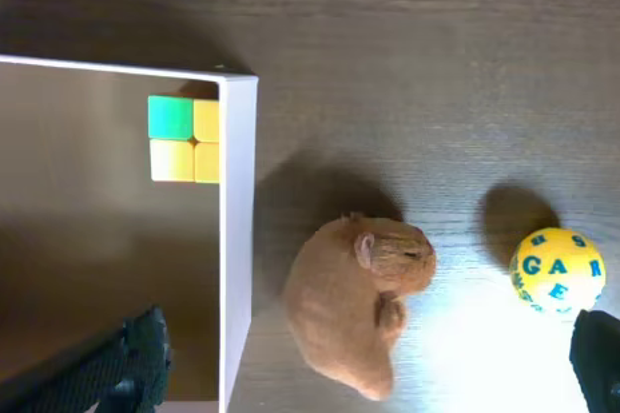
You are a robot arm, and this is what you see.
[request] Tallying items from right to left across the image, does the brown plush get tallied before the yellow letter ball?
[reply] no
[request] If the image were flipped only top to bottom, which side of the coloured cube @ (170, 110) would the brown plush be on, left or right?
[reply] right
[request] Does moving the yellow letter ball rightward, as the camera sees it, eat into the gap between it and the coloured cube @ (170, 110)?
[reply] no
